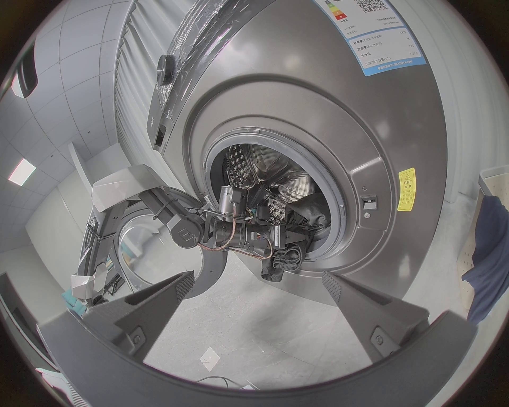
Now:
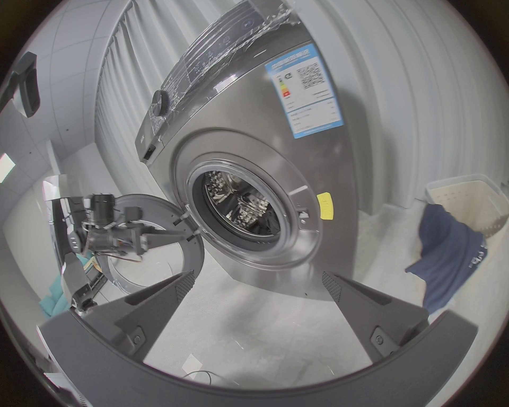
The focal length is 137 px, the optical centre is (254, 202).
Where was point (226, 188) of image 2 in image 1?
[251, 178]
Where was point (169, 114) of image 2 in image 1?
[175, 79]
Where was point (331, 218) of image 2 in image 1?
[409, 209]
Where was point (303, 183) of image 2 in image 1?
[375, 154]
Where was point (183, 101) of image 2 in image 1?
[191, 56]
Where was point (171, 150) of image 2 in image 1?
[183, 126]
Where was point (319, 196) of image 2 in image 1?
[401, 175]
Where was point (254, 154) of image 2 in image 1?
[298, 109]
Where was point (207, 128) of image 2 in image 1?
[225, 83]
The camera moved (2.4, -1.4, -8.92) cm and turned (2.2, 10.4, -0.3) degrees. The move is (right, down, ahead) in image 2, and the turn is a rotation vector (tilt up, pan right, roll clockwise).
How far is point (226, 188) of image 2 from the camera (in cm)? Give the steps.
Same point in image 1: (251, 178)
Lens distortion: small
Corrected for the turn = (251, 178) rotated by (-2.2, -10.4, 0.3) degrees = (226, 183)
Disparity in y = 183 − 188 = -5 px, too small to triangulate
Depth ≈ 74.3 cm
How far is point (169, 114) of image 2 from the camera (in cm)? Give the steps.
Same point in image 1: (175, 79)
Lens distortion: too large to triangulate
Depth ≈ 23.2 cm
